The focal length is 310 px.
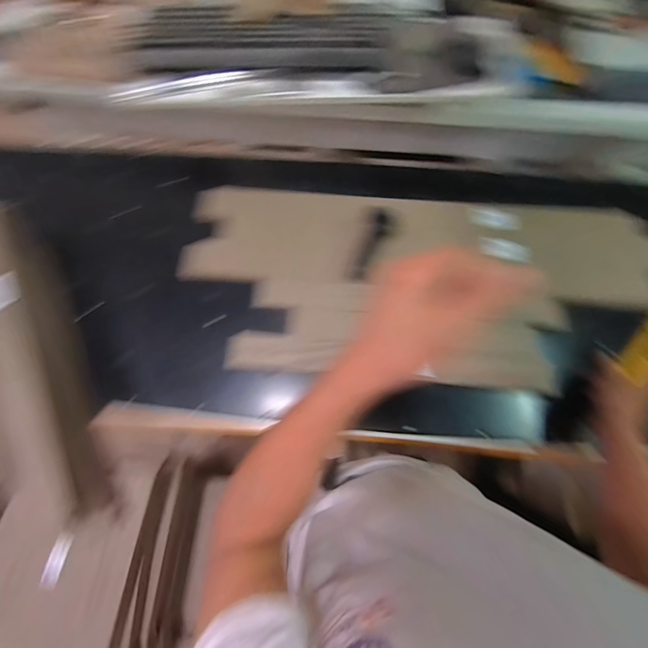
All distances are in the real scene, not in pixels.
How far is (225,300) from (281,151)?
2.033ft

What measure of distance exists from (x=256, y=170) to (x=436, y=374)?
2.028 ft

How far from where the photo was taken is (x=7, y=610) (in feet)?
2.44

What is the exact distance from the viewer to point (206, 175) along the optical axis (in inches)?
29.00

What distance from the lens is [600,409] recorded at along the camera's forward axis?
0.51 metres

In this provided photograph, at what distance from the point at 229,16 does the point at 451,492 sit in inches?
30.57

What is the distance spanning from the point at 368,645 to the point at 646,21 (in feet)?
3.74

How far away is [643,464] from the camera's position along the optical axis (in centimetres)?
42.4

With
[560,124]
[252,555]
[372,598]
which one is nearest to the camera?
[372,598]

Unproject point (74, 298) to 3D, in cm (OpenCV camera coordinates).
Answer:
(-48.5, -5.0, 60.4)

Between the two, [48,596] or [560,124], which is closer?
[560,124]

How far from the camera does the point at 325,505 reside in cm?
47.0

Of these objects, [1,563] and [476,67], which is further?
[1,563]

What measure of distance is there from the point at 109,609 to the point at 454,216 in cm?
120.5

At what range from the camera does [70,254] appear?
638 millimetres

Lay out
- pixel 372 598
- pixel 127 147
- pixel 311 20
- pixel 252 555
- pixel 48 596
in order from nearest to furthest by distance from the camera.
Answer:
1. pixel 372 598
2. pixel 252 555
3. pixel 311 20
4. pixel 48 596
5. pixel 127 147

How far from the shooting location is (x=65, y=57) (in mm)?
577

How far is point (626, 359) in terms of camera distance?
1.688 feet

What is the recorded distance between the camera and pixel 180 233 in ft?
2.41

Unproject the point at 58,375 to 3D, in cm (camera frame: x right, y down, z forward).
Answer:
(-42.8, 8.3, 50.0)

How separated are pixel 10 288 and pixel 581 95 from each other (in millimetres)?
1116

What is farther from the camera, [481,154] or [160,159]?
[481,154]

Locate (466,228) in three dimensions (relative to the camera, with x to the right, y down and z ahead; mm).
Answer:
(292, -196, 636)
